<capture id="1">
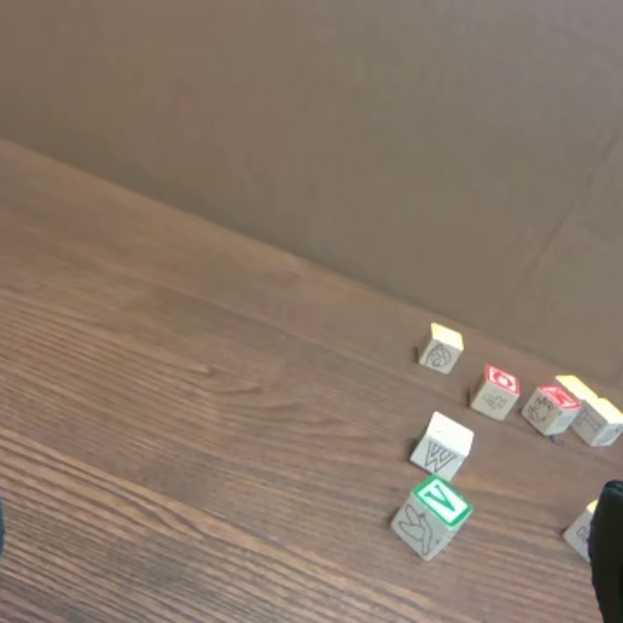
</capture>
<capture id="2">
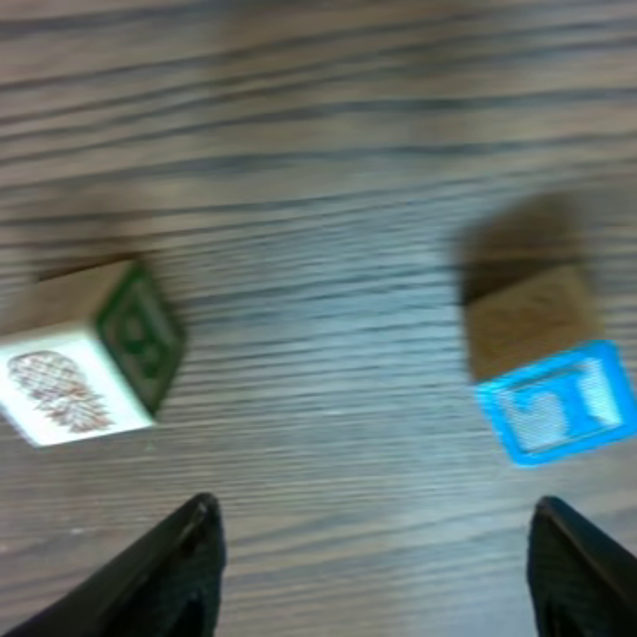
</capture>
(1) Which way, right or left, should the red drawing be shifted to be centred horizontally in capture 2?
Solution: right
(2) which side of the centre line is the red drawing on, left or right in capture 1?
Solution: right
